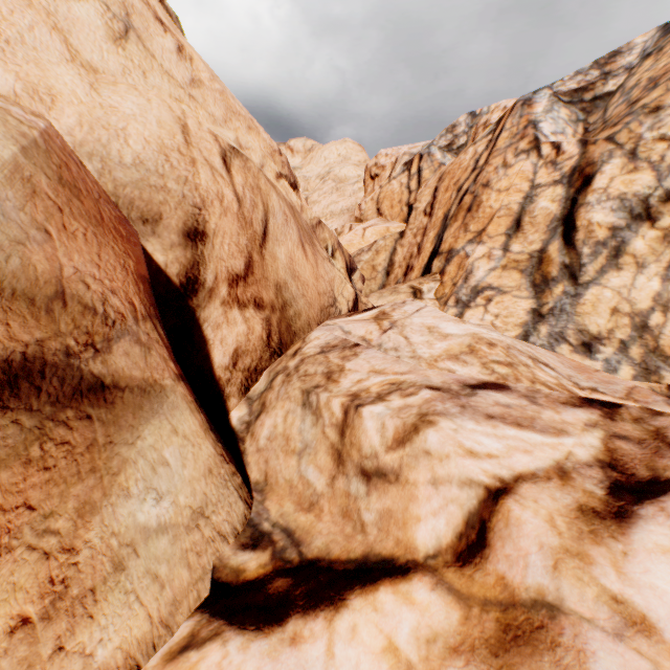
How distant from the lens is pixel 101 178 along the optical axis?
14.6 feet

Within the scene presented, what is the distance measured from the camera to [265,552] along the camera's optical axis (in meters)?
3.23

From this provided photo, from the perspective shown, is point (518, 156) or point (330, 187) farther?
point (330, 187)

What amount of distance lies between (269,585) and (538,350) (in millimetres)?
5260

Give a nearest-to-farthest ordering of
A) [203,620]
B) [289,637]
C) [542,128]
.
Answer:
[289,637], [203,620], [542,128]

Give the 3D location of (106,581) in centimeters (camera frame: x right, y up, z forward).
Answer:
(-176, -190, 258)

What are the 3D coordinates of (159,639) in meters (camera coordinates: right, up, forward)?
(-1.39, -2.40, 2.65)

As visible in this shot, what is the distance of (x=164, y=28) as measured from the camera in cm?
718

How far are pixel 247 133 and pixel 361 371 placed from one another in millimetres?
7292

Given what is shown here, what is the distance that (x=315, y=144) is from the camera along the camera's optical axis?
6009 centimetres

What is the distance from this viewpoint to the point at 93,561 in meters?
2.59

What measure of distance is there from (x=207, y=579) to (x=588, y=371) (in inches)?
231

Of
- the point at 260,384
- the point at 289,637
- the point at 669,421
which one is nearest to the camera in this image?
the point at 289,637

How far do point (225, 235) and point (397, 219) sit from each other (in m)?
27.4

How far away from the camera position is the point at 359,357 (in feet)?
15.6

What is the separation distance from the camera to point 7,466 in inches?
94.8

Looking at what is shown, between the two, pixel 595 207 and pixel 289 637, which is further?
pixel 595 207

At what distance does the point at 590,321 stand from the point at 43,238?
12655 millimetres

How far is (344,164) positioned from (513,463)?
4609cm

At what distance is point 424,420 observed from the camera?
119 inches

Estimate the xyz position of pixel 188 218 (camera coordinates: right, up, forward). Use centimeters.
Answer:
(-223, 178, 512)

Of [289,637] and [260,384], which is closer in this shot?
[289,637]

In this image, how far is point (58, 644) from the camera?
7.45 ft
